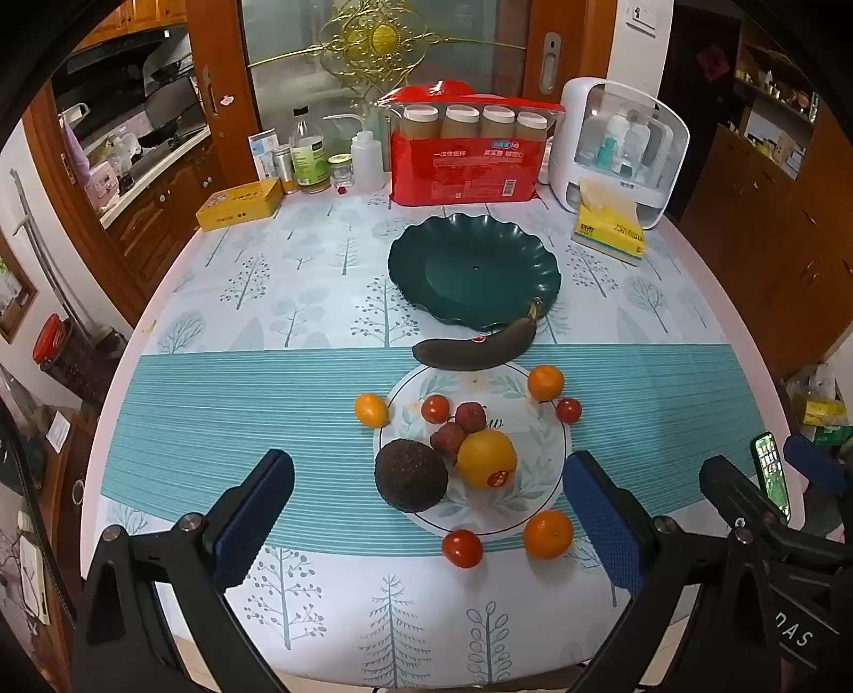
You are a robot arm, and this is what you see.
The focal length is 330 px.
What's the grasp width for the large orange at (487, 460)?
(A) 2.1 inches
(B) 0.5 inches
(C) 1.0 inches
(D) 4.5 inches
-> (A)
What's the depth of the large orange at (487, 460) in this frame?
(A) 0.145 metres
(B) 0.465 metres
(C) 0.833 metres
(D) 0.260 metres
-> (D)
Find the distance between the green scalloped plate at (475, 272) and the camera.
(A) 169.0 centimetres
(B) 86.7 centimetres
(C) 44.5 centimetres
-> (C)
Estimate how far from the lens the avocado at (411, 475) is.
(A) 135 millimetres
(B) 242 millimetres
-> (B)
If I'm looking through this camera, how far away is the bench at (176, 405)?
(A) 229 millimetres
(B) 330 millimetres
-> (B)
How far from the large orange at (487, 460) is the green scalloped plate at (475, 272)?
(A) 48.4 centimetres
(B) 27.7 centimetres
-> (B)
